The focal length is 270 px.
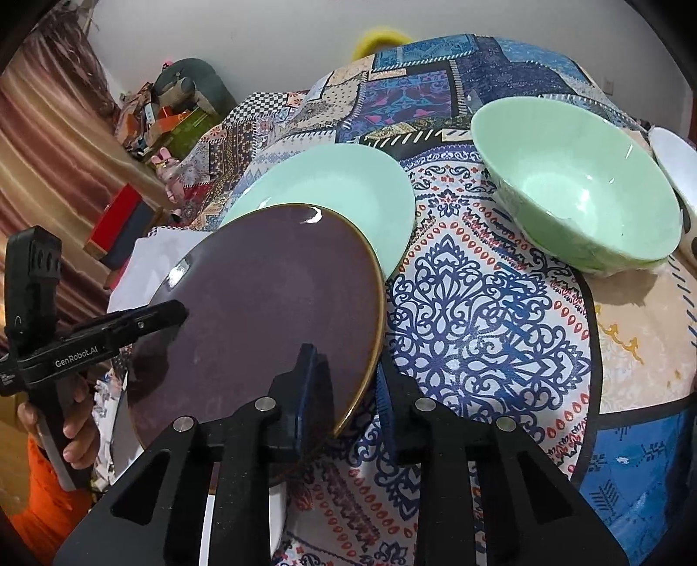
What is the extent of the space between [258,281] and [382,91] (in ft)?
1.637

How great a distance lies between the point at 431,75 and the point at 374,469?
615mm

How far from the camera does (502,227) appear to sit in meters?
0.135

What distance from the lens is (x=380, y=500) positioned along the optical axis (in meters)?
0.094

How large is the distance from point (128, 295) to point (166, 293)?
0.554 m

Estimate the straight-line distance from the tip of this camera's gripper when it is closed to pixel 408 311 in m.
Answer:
0.042

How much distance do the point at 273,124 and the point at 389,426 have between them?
0.807 meters

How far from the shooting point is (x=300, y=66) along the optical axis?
1.039 metres

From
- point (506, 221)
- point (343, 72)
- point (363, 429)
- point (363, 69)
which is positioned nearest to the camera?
point (363, 429)

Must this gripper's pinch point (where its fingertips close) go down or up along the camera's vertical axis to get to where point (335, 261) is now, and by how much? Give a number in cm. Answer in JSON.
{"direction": "up", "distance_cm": 5.2}

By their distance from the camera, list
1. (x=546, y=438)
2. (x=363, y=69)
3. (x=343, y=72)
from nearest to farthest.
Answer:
(x=546, y=438) < (x=363, y=69) < (x=343, y=72)

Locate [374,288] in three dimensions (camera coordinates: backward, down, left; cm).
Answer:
(-12.4, -0.1, -1.6)

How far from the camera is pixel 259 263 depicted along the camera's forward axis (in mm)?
178

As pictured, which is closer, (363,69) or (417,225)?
(417,225)

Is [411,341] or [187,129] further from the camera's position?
[187,129]

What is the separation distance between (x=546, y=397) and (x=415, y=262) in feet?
0.327

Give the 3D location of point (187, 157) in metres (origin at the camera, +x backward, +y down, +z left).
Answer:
(-0.701, -0.432, 0.498)

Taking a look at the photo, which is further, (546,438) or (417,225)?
(417,225)

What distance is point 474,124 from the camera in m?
0.118

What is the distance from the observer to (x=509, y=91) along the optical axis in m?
0.264

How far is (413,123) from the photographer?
0.256 metres

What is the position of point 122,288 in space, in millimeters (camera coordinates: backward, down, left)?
(-578, -4, 615)

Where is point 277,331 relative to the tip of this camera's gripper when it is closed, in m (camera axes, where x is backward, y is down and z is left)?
(-0.018, -0.013, 0.036)

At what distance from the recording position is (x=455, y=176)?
0.534ft

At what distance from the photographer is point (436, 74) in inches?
15.25

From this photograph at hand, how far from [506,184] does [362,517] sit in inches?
6.47

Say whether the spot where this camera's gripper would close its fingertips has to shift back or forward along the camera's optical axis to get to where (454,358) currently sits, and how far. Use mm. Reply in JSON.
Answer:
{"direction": "back", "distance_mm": 21}
